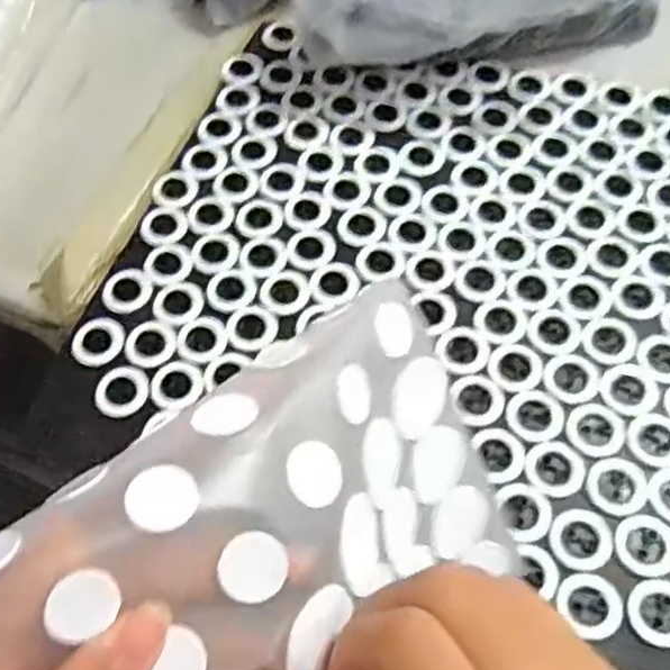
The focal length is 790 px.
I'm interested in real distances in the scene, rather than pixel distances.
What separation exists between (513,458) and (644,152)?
8.99 inches

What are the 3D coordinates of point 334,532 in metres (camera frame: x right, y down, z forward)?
(-0.001, 0.055, 0.222)

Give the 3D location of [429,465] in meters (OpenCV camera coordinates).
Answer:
(0.033, 0.047, 0.287)

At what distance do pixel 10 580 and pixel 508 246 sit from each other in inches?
14.01

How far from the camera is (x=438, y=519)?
0.977 ft

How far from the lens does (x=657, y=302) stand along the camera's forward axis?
0.45 meters

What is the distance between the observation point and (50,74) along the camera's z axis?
0.56 meters

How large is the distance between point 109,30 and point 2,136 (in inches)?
5.01

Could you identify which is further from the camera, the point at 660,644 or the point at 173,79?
the point at 173,79

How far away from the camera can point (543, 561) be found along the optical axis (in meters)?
0.38

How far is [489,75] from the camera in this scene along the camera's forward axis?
53.8cm

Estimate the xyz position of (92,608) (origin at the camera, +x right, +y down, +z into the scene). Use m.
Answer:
(-0.058, 0.065, 0.187)

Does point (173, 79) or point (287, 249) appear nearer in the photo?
point (287, 249)

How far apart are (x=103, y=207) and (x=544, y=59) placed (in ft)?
1.04

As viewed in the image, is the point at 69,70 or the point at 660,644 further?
the point at 69,70

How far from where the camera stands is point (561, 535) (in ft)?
1.27

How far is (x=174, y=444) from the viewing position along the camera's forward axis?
0.21 metres

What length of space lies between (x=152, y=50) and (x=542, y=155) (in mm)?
293

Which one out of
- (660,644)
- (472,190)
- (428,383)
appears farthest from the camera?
(472,190)

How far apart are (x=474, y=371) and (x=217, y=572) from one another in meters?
0.26

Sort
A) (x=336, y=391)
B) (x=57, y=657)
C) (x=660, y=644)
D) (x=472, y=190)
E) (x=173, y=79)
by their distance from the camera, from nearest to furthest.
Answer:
(x=57, y=657), (x=336, y=391), (x=660, y=644), (x=472, y=190), (x=173, y=79)

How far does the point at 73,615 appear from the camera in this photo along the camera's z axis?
0.606ft

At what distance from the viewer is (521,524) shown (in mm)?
390
